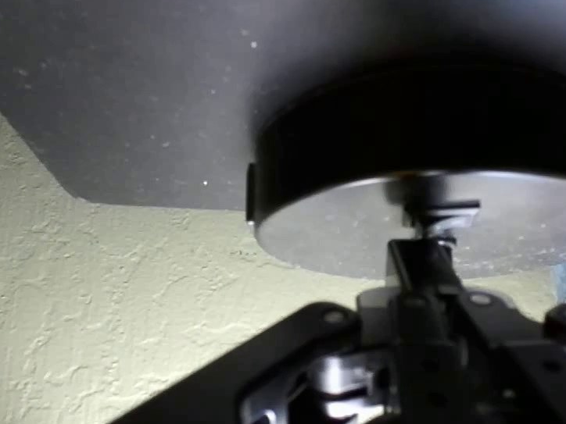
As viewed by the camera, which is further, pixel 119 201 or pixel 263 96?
pixel 119 201

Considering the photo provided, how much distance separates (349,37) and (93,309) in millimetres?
266

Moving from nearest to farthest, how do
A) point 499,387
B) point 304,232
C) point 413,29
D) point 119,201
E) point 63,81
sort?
point 499,387 → point 413,29 → point 63,81 → point 304,232 → point 119,201

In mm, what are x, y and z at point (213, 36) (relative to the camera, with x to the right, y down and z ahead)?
(-16, -42, 138)

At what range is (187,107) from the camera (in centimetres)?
17.0

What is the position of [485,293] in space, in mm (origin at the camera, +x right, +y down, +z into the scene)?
(46, 19, 130)

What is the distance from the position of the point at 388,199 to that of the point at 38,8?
0.10 meters

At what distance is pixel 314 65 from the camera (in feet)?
0.49

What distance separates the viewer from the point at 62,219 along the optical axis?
1.164ft

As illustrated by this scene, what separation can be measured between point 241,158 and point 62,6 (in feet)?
0.28

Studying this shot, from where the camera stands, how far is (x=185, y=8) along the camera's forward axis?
0.13 metres

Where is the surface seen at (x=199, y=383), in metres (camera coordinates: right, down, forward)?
(-0.014, 0.029, 0.098)

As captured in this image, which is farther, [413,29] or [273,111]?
[273,111]

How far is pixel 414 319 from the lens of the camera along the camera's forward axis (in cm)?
11.8

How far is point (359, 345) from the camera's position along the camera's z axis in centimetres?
12.2

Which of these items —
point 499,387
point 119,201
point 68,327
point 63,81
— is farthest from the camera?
point 68,327

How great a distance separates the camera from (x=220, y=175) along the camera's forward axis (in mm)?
217

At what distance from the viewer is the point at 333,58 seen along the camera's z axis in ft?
0.47

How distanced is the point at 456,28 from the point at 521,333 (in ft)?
0.23

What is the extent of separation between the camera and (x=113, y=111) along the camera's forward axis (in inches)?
6.82

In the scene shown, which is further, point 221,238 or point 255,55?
point 221,238

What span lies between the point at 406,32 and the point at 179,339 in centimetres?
26.2
